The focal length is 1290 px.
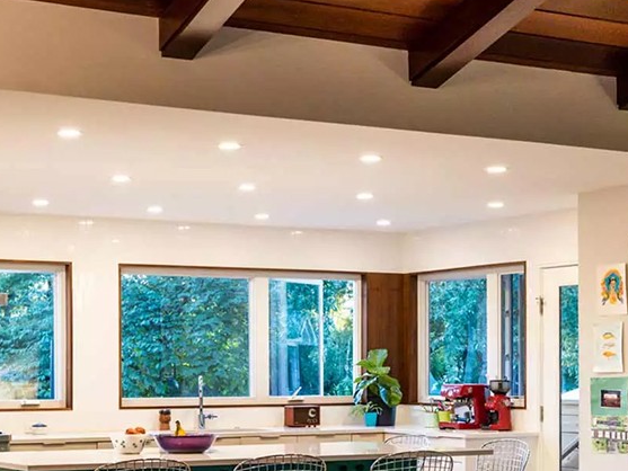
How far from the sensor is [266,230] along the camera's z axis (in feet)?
32.5

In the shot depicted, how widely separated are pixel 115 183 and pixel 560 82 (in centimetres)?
264

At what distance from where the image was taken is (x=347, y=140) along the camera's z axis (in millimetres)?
6141

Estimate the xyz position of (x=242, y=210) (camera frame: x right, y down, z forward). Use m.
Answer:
(-0.49, -0.17, 8.89)

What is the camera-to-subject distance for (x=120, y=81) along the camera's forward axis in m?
5.19

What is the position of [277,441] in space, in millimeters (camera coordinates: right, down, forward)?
(-263, 1496, 9306)

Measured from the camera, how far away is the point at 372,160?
6.75m

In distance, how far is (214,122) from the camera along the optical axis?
5.64 metres

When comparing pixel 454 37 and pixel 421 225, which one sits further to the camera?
pixel 421 225

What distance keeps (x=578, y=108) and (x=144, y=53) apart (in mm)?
2349

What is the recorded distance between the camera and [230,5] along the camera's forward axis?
490 cm

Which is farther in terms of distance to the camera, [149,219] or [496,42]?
[149,219]

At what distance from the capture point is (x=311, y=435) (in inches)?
374

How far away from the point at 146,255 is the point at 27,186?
6.13 feet

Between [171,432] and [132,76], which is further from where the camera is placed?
[171,432]

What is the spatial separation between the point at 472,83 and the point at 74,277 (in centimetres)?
390

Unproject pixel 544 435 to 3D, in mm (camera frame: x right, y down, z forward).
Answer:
(1579, 1378, 8898)

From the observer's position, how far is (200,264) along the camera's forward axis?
9.59 m

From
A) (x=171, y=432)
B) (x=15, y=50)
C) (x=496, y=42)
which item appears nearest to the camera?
(x=15, y=50)

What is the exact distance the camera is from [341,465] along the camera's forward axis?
6735 mm

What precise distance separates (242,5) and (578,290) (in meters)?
3.59

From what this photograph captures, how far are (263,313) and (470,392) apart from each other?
5.91 ft

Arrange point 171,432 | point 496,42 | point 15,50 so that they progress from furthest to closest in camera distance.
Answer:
point 171,432, point 496,42, point 15,50
